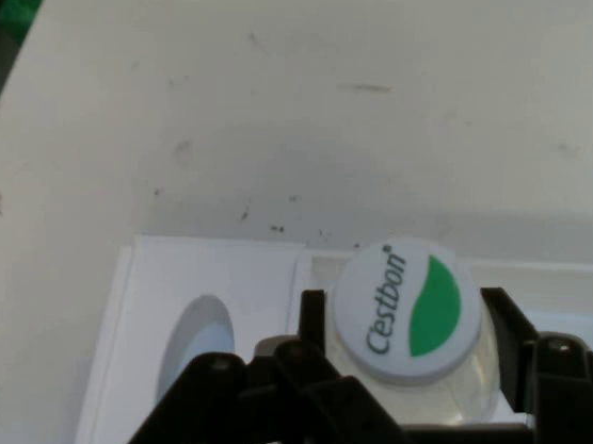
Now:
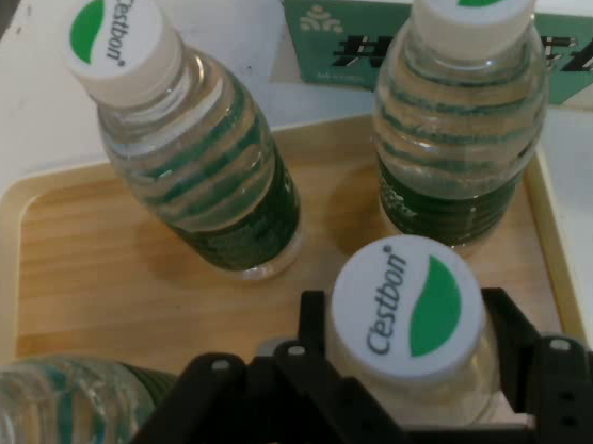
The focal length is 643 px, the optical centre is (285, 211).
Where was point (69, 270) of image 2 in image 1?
out of view
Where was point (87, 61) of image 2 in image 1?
out of view
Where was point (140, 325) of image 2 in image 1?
out of view
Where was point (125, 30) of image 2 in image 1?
out of view
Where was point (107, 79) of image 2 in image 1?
out of view
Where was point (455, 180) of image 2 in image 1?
out of view
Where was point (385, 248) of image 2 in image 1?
moved
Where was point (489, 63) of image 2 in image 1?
out of view
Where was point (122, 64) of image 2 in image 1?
out of view
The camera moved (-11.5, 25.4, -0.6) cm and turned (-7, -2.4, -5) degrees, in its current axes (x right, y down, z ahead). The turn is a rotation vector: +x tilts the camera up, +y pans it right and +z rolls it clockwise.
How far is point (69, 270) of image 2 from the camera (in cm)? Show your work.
In image 1: out of view, so can't triangulate
Estimated depth: about 38.0 cm
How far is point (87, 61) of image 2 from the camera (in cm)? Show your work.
In image 1: out of view, so can't triangulate
Estimated depth: about 18.4 cm
